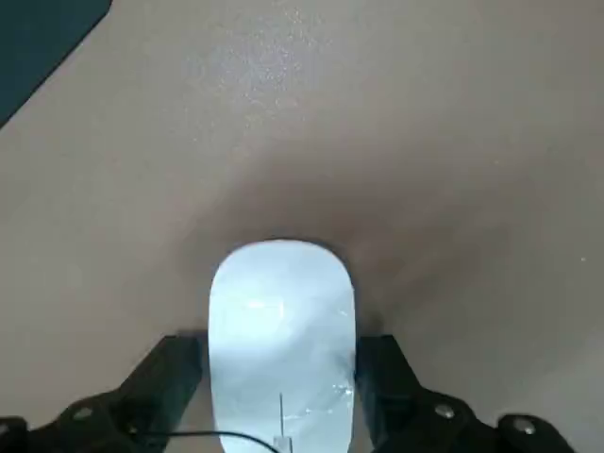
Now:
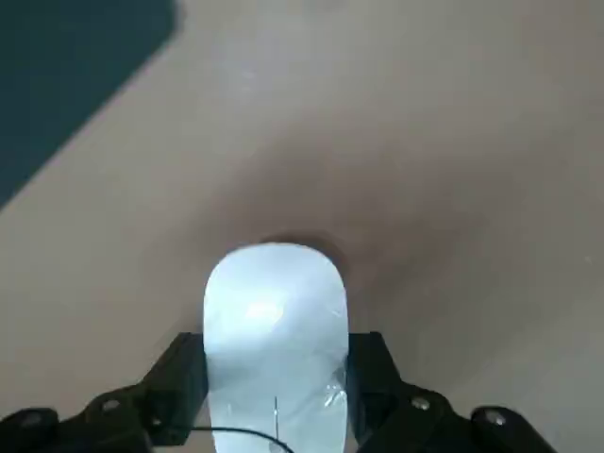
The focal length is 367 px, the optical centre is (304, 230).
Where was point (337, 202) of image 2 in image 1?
[292, 195]
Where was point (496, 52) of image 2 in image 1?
[467, 17]
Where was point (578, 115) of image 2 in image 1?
[567, 88]
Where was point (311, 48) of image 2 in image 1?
[255, 20]
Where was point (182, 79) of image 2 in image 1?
[113, 60]
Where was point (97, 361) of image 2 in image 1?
[33, 381]
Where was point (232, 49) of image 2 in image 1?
[167, 24]
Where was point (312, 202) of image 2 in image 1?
[264, 196]
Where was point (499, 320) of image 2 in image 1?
[486, 330]
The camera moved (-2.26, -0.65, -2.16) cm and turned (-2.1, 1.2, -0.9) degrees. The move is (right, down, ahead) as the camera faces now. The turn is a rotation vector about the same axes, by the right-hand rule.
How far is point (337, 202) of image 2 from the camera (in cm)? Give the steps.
Match in image 1: (292, 195)
Lens distortion: small
Without the rotation = (292, 195) rotated by (2.1, -1.2, 0.9) degrees = (285, 181)
Shift in x = 285 - 337 = -52 px
Pixels from centre = 285 - 304 = -19 px
Depth = (focal length * move right - pixels from centre * move ahead) / shift = (367 * (-2.26) - (-19) * (-2.16)) / (-52) = (-829.42 - 41.04) / (-52) = -870.46 / (-52) = 16.7 cm
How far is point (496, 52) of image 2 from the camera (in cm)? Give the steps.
Match in image 1: (467, 17)
Lens distortion: small
Without the rotation = (467, 17) rotated by (2.1, -1.2, 0.9) degrees = (465, 3)
Shift in y = 3 - 52 = -49 px
Pixels from centre = 3 - 230 = -227 px
Depth = (focal length * move down - pixels from centre * move ahead) / shift = (367 * (-0.65) - (-227) * (-2.16)) / (-49) = (-238.55 - 490.32) / (-49) = -728.87 / (-49) = 14.9 cm
